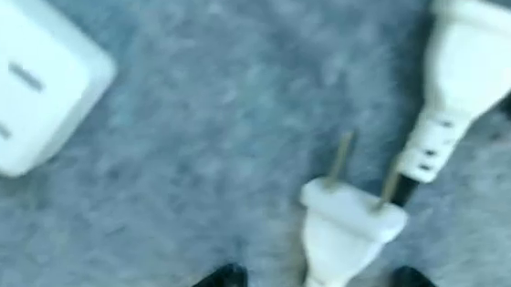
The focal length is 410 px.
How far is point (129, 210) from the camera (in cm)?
10.6
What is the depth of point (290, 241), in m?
0.110
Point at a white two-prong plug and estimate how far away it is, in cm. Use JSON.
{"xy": [349, 229], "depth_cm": 10.1}
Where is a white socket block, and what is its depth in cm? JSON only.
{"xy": [34, 91], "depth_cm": 7.8}
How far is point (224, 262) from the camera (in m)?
0.113
